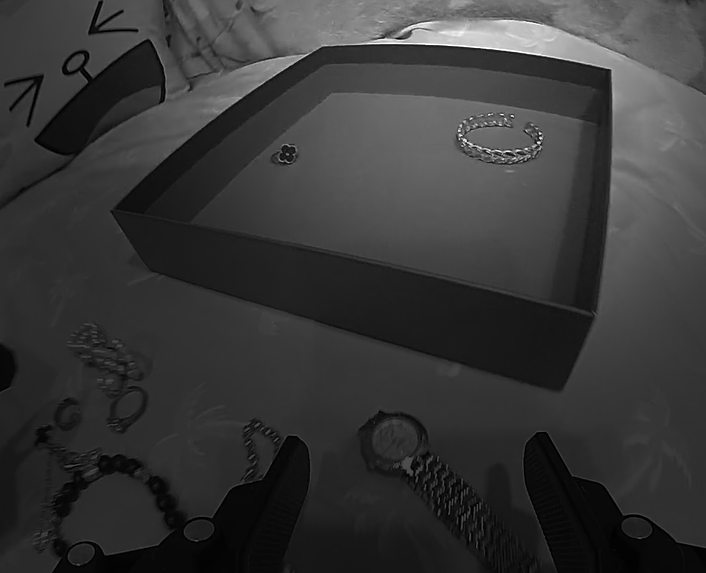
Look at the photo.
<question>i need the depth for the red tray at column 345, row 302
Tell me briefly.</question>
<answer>Roughly 17.0 cm.</answer>
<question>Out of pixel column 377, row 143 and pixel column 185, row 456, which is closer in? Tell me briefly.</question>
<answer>Pixel column 185, row 456 is closer to the camera.</answer>
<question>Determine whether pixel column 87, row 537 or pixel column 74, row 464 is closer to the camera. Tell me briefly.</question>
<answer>That would be pixel column 87, row 537.</answer>
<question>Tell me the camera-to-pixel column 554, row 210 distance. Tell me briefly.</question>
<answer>About 21.9 cm from the camera.</answer>
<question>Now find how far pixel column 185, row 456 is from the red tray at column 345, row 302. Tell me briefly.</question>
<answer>9.0 cm or so.</answer>
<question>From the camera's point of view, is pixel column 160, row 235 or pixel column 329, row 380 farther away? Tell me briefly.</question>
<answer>That's pixel column 160, row 235.</answer>
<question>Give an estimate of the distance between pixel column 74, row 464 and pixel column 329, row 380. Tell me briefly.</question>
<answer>Around 12.7 cm, point to point.</answer>
